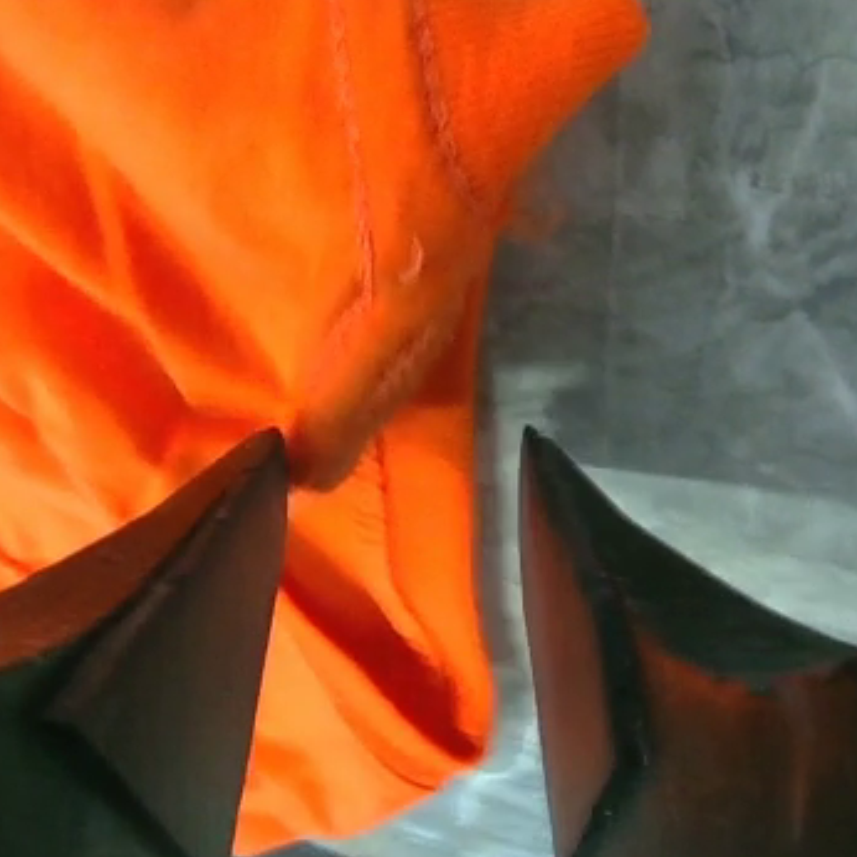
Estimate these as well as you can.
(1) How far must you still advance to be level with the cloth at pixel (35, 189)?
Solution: 0.9 inches forward.
